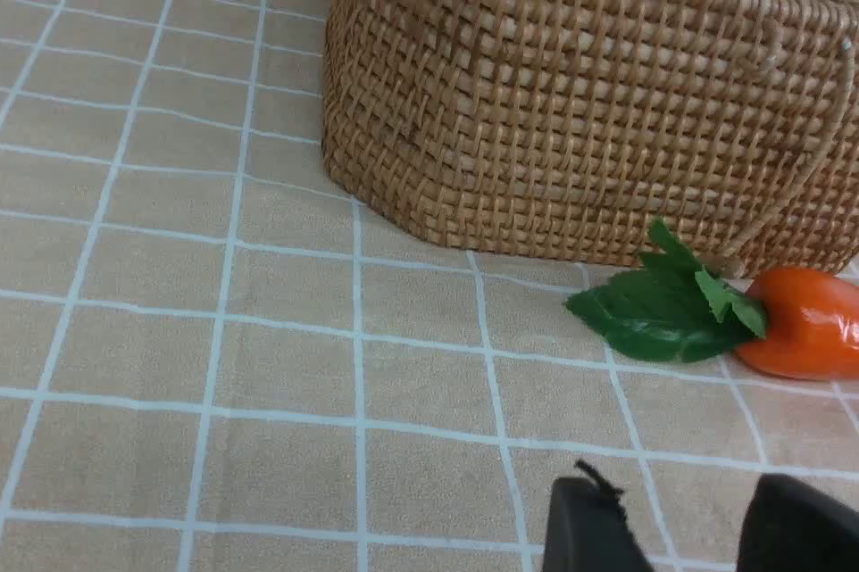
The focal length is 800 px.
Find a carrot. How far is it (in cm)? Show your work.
Location: (833, 327)
Edges: (831, 380), (837, 278)
Apparent size = √((837 - 831)² + (380 - 278)²) = 102 px
Real size ≈ 4.0 cm
Depth = focal length · real size / apparent size = 800 · 4.0 / 102 = 31.4 cm
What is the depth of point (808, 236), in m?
0.326
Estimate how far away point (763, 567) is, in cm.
10.7
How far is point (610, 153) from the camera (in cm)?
29.1
